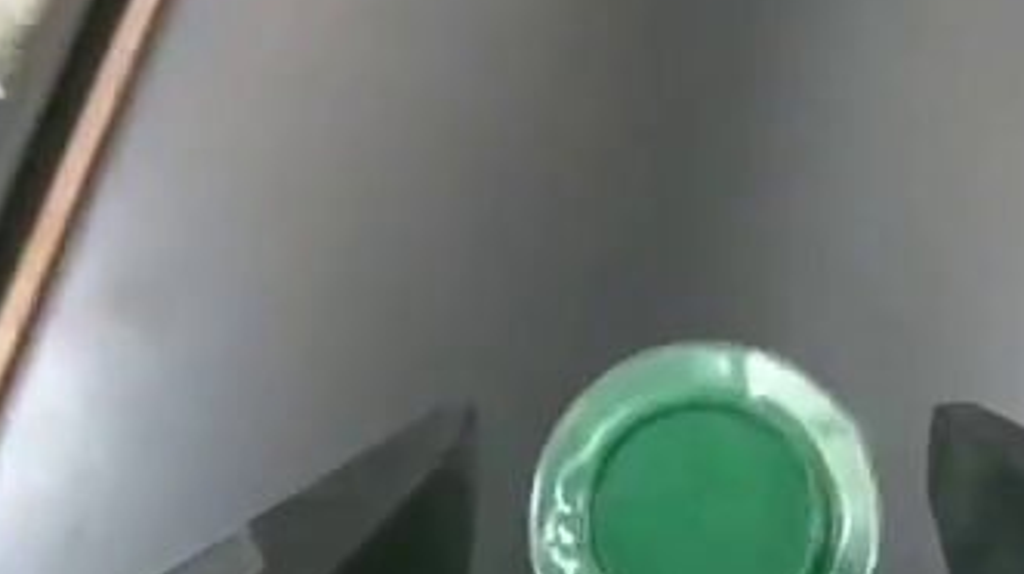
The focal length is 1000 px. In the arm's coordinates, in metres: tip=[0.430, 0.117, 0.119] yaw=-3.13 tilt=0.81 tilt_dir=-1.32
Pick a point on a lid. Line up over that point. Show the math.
Lid: pixel (698, 523)
Spot straight below the gripper: (728, 472)
Offset right in the image ~ -0.004 m
Offset up in the image ~ -0.006 m
Image right, in the arm's axes = (cos(yaw), sin(yaw)) = (cos(-3.13), sin(-3.13)) = (-1.000, -0.012)
Image up, in the arm's axes = (-sin(yaw), cos(yaw)) = (0.012, -1.000)
Move = offset right * image right + offset up * image up = -0.004 * (-1.000, -0.012) + (-0.006) * (0.012, -1.000) = (0.004, 0.006) m
Goal = tip + move = (0.430, 0.117) + (0.004, 0.006) = (0.434, 0.123) m
Length of the move = sqrt(0.004**2 + 0.006**2) = 0.007 m
Lined up already (within 0.02 m)? 0.007 < 0.02, so yes
